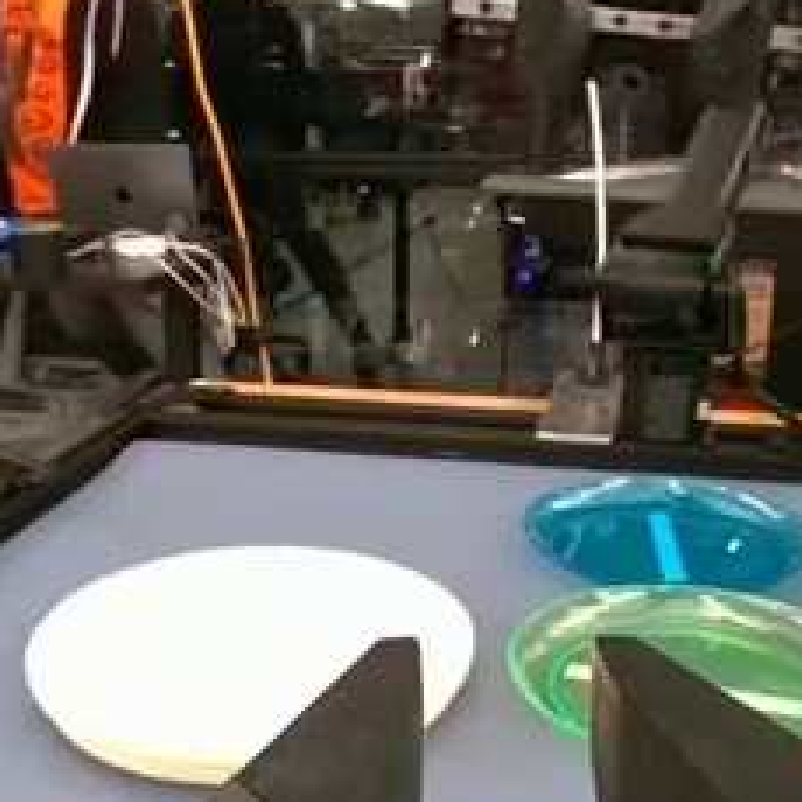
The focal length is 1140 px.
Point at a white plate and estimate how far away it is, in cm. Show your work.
Position in the image: (187, 653)
Edge pixels: (44, 712), (452, 596)
Span in pixels = sqrt((452 - 44)**2 + (712 - 596)**2) = 424 px
Real span ~ 18.3 cm
Depth = focal length * real span / span in pixels = 1140 * 18.3 / 424 = 49.2 cm
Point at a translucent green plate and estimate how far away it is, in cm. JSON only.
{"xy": [779, 660], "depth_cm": 49.1}
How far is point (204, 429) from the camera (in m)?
0.79
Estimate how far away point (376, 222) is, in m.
3.16
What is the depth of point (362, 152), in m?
3.10
